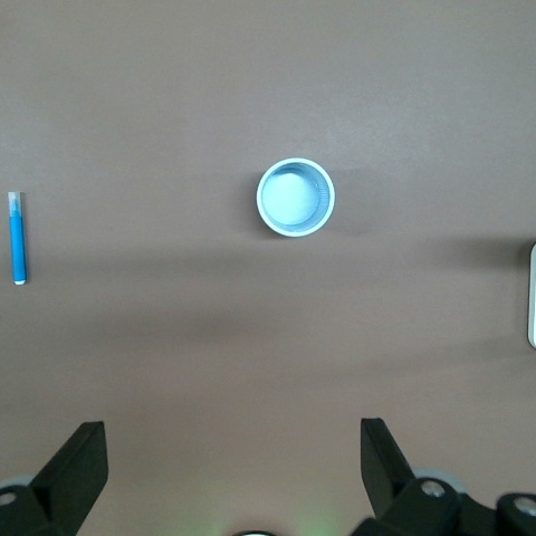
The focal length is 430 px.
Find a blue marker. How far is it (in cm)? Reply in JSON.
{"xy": [16, 198], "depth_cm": 60.4}
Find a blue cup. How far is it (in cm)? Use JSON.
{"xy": [296, 190], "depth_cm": 57.6}
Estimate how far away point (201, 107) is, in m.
0.576
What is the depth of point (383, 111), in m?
0.568
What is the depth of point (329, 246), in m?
0.602
